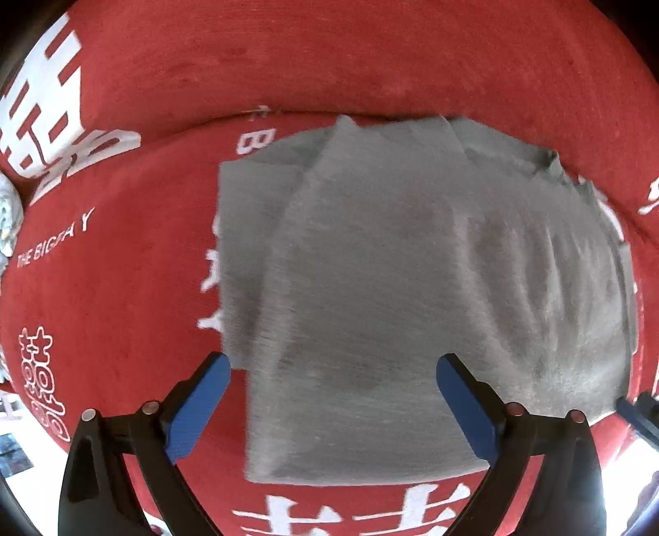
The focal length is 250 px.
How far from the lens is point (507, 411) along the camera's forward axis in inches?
2.43

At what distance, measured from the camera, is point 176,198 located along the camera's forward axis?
7.90 inches

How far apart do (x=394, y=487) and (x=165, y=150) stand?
0.391 meters

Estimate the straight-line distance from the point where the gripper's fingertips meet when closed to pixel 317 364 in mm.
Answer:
20

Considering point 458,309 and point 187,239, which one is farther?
point 187,239

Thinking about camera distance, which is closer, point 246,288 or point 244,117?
point 246,288

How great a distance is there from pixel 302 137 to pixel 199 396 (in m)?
0.199

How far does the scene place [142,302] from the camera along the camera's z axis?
0.183m

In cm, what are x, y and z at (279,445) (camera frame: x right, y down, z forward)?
(-3.2, 10.3, 13.2)

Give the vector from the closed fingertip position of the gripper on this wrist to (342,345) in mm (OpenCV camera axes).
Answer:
(7, 3, 14)

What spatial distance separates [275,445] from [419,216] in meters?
0.176

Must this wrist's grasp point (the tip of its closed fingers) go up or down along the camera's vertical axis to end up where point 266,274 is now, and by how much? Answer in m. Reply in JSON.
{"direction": "up", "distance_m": 0.038}

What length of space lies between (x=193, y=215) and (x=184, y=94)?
11.8 cm

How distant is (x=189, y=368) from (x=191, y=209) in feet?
0.446

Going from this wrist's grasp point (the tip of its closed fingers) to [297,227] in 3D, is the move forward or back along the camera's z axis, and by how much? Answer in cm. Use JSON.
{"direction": "forward", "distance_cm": 3.3}

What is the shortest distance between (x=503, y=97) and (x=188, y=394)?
28.0 centimetres

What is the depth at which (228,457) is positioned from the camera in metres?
0.153

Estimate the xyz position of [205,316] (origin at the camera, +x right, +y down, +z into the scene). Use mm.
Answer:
(-96, 28, 177)

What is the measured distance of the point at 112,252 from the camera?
0.193 m

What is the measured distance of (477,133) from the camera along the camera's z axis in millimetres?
173

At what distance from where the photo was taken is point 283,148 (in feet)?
0.623

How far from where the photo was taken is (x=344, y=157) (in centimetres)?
17.7

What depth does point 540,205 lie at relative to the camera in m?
0.167

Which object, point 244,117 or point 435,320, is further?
point 244,117

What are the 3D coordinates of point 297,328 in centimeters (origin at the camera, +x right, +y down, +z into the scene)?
(-1.9, 2.9, 14.7)
